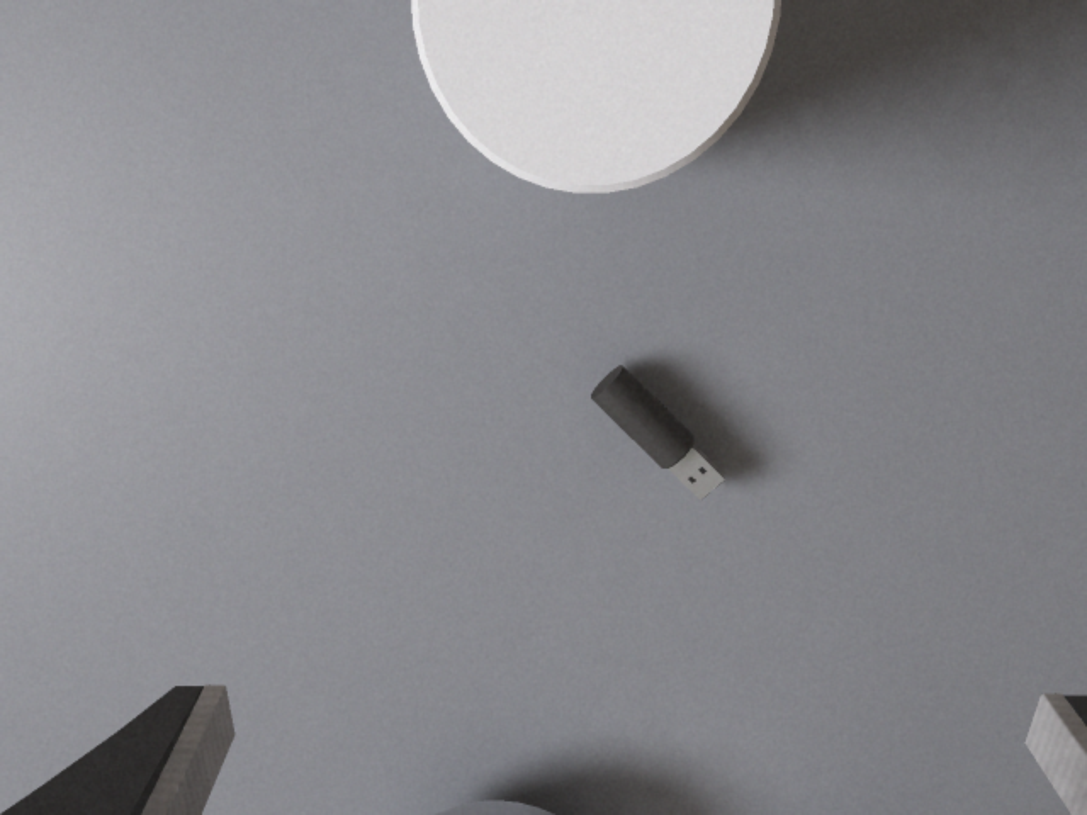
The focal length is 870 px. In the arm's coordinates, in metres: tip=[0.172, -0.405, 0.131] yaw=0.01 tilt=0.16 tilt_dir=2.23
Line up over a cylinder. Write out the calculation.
Cylinder: pixel (593, 82)
Going straight down, the gripper lands at: (632, 383)
Error right in the image ≈ -0.007 m
Error up in the image ≈ 0.064 m
Image right, in the arm's axes = (cos(yaw), sin(yaw)) = (cos(0.01), sin(0.01)) = (1.000, 0.010)
Image up, in the arm's axes = (-sin(yaw), cos(yaw)) = (-0.010, 1.000)
Move = error right · image right + error up · image up = -0.007 · (1.000, 0.010) + 0.064 · (-0.010, 1.000) = (-0.008, 0.064) m
New position = tip + move = (0.172, -0.405) + (-0.008, 0.064) = (0.164, -0.341) m
Distance to move = √((-0.008)² + 0.064²) = 0.064 m
Lined up before the move (within 0.02 m)? 0.064 ≥ 0.02, so no
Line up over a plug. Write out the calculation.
Plug: pixel (656, 430)
Going straight down, the gripper lands at: (632, 383)
Error right in the image ≈ 0.007 m
Error up in the image ≈ -0.010 m
Image right, in the arm's axes = (cos(yaw), sin(yaw)) = (cos(0.01), sin(0.01)) = (1.000, 0.010)
Image up, in the arm's axes = (-sin(yaw), cos(yaw)) = (-0.010, 1.000)
Move = error right · image right + error up · image up = 0.007 · (1.000, 0.010) + (-0.010) · (-0.010, 1.000) = (0.007, -0.010) m
New position = tip + move = (0.172, -0.405) + (0.007, -0.010) = (0.179, -0.415) m
Distance to move = √(0.007² + (-0.010)²) = 0.012 m
Lined up before the move (within 0.02 m)? 0.012 < 0.02, so yes
